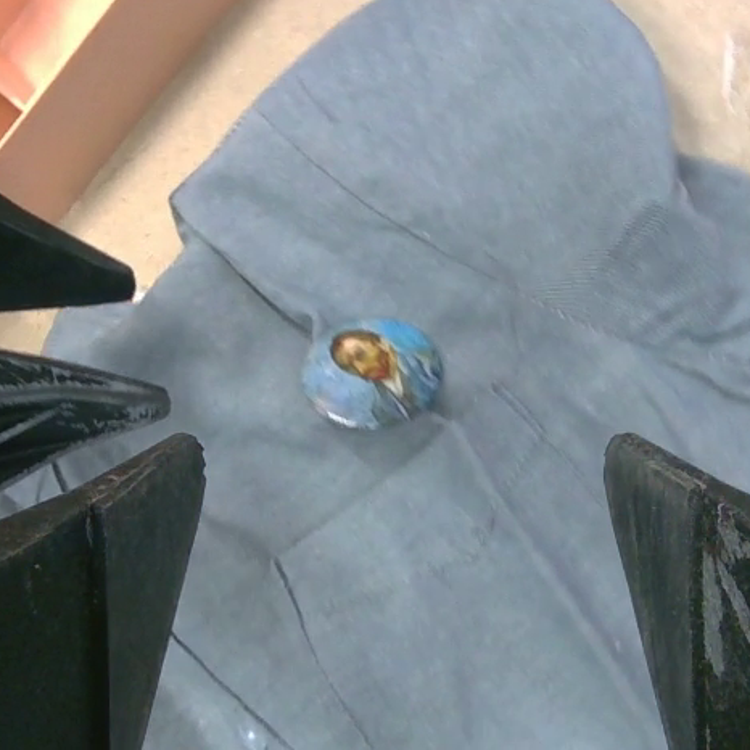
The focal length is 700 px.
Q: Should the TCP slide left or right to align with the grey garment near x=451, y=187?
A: For the grey garment near x=451, y=187, it's right.
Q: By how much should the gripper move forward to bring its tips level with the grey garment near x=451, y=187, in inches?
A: 3.8 in ahead.
